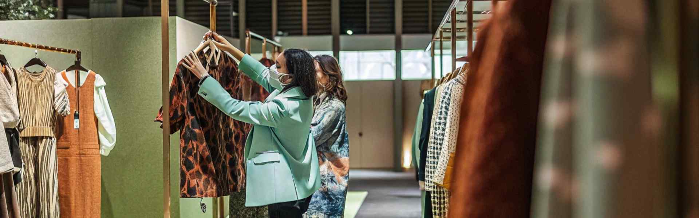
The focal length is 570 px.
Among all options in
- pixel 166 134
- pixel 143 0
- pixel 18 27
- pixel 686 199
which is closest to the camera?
pixel 686 199

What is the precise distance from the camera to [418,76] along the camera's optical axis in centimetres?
1016

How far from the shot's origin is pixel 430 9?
1012 cm

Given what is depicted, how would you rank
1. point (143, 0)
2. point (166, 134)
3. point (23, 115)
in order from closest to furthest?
point (166, 134), point (23, 115), point (143, 0)

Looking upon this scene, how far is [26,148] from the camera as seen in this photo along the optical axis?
3.44m

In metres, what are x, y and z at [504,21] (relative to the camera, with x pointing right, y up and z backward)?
(0.11, 0.06, -0.40)

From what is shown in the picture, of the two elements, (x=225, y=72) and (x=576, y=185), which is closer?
(x=576, y=185)

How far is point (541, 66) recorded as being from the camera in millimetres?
407

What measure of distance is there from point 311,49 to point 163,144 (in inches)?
306

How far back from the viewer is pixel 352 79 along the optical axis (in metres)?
10.3

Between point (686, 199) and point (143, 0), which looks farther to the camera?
point (143, 0)

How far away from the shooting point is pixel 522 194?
15.8 inches

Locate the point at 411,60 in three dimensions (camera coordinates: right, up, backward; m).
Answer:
(1.10, 0.87, -10.14)

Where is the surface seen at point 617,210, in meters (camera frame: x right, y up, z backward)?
(0.15, -0.06, -0.33)

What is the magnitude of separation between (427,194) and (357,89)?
24.8 ft

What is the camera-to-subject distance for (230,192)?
110 inches

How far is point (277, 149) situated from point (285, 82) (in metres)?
0.31

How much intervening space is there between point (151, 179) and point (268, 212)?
71.0 inches

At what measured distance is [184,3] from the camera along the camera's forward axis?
9.79 metres

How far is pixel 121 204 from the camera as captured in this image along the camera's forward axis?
174 inches

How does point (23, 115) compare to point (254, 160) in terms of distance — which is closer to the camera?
point (254, 160)

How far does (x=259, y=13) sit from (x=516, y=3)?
10.0 metres

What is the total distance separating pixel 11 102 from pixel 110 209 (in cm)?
171
